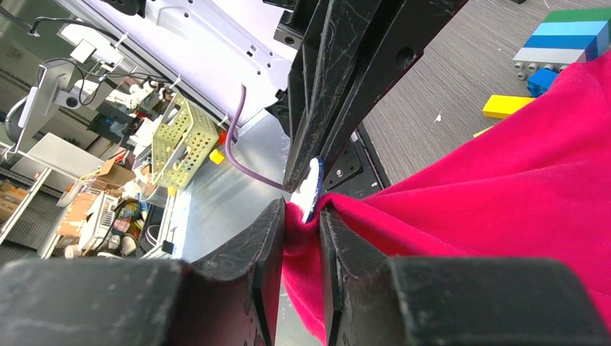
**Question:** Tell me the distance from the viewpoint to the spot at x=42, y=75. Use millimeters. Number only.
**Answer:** 562

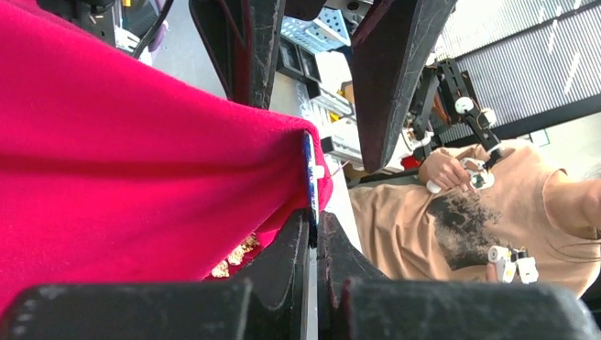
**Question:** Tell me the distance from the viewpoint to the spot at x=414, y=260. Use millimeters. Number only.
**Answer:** 1004

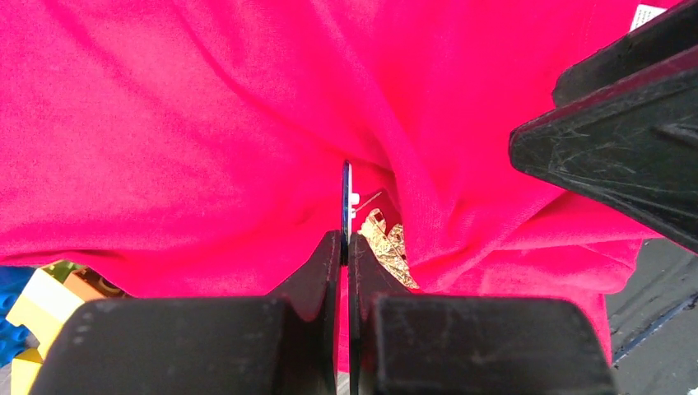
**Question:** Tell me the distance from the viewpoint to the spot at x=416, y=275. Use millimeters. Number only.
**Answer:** 162

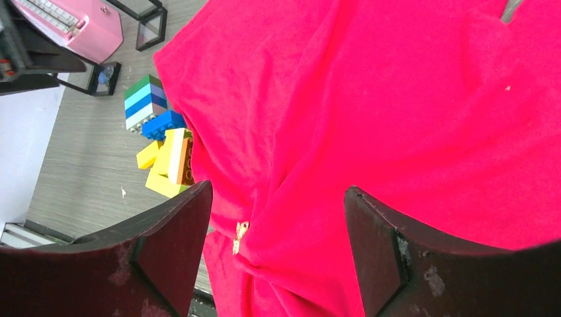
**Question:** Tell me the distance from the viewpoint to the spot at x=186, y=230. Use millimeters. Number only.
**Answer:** 113

